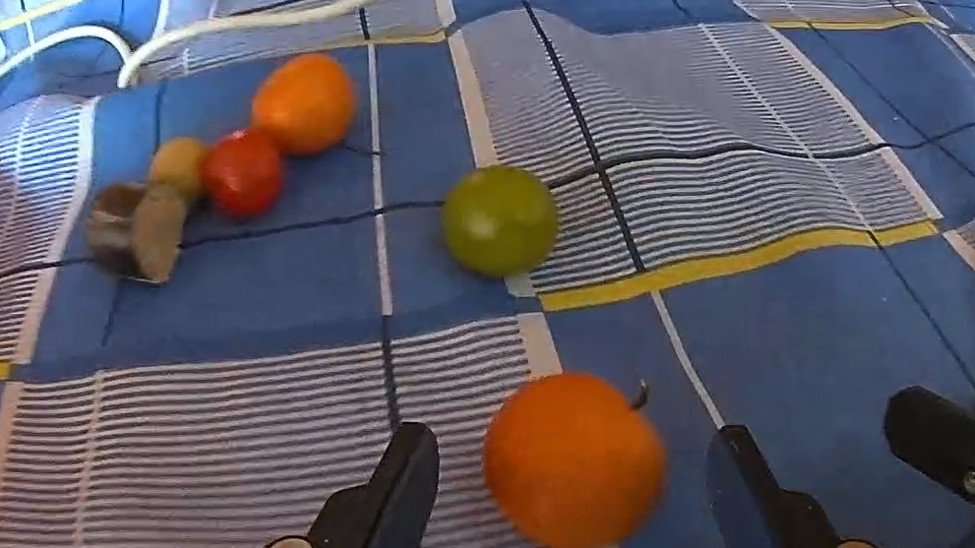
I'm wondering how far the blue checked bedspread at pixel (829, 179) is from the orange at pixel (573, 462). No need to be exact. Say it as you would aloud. Seventeen centimetres.
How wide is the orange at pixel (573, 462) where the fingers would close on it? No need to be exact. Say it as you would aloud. Four centimetres.
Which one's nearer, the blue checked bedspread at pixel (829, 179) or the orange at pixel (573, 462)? The orange.
